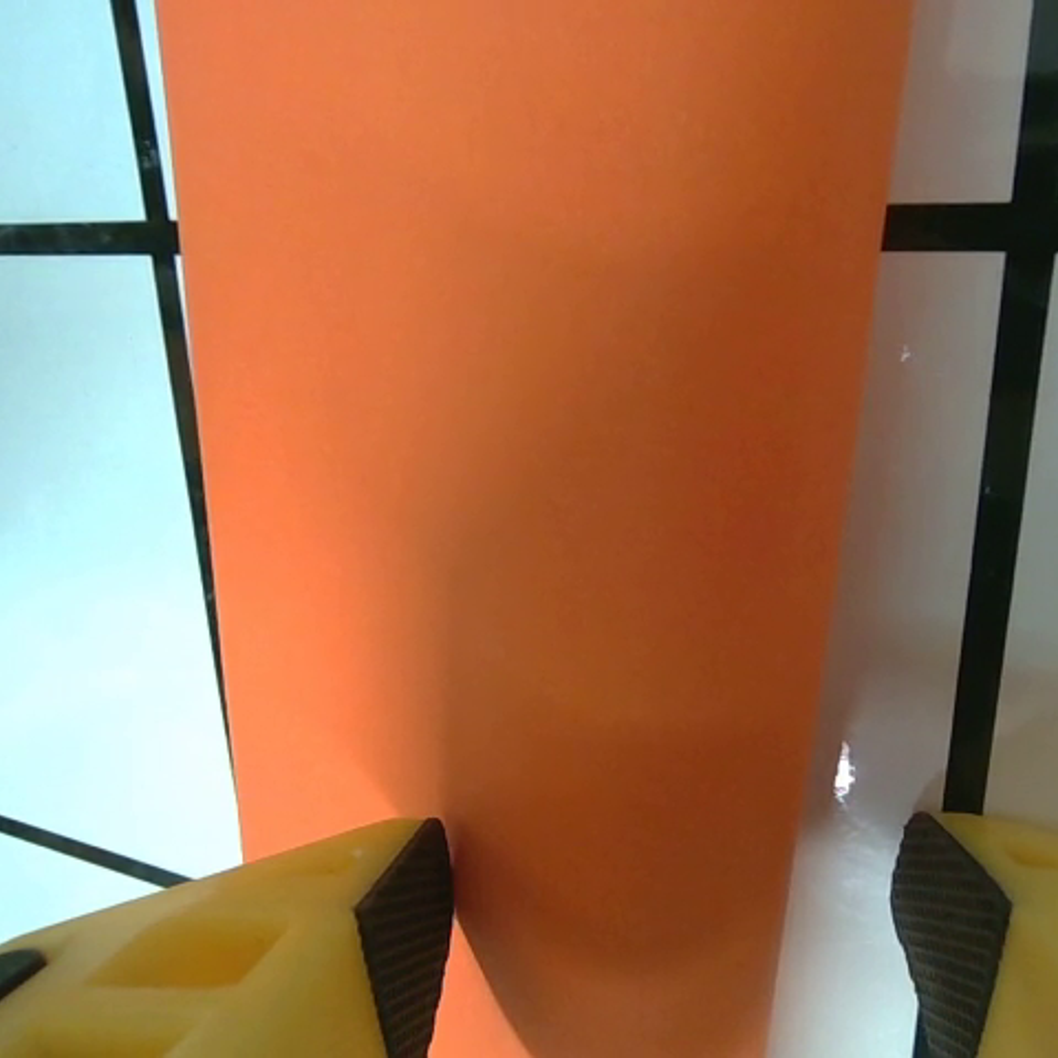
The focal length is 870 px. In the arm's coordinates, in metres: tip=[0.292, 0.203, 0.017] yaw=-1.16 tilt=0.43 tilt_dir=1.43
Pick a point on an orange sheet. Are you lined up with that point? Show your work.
Orange sheet: at (532, 263)
Going straight down, the gripper lands at: (689, 845)
Error right in the picture ≈ -0.014 m
Error up in the picture ≈ 0.062 m
Picture right, in the arm's axes = (cos(yaw), sin(yaw)) = (cos(-1.16), sin(-1.16)) = (0.399, -0.917)
Picture up, in the arm's axes = (-sin(yaw), cos(yaw)) = (0.917, 0.399)
Move = error right × picture right + error up × picture up = -0.014 × (0.399, -0.917) + 0.062 × (0.917, 0.399) = (0.051, 0.038) m
Target = tip + move = (0.292, 0.203) + (0.051, 0.038) = (0.343, 0.241) m
Distance to move = √(0.051² + 0.038²) = 0.064 m
Lined up (within 0.02 m)? 0.064 ≥ 0.02, so no
